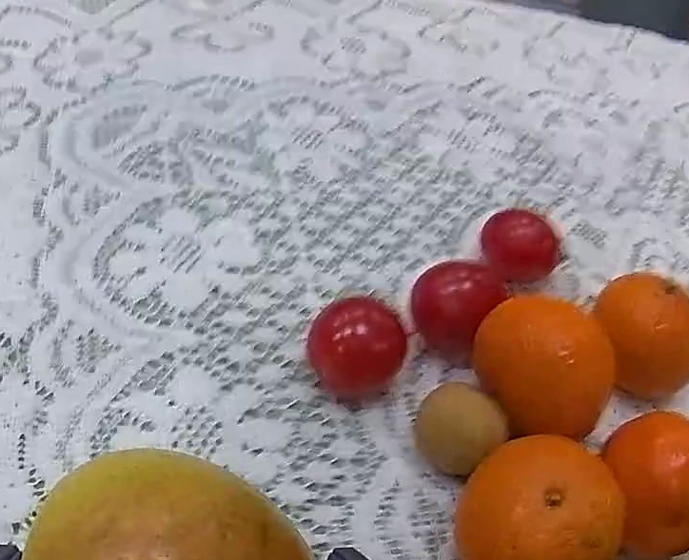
Please determine how far apart the surface at (460,245) and the surface at (570,131) are. Measure in centimetres.
Answer:
12.8
Tell me the distance from the viewpoint to the surface at (217,396). Measure in centimetres.
Answer:
21.3
The surface at (260,24) is further than the surface at (335,457) by how much? Measure in centimetres.
Answer:
17.6
How much extra depth does the surface at (570,131) have over the surface at (460,245)? Measure in centimetres.
Answer:
8.0
What distance separates the surface at (578,58) from the surface at (470,527)? Measure in centimetres.
Answer:
34.9
For the log: distance between the surface at (260,24) and the surface at (217,396)? Measure in centimetres.
Answer:
24.9
How much further from the camera does the surface at (578,58) appear to be than the surface at (470,527)? Measure in centimetres.
Answer:
25.5
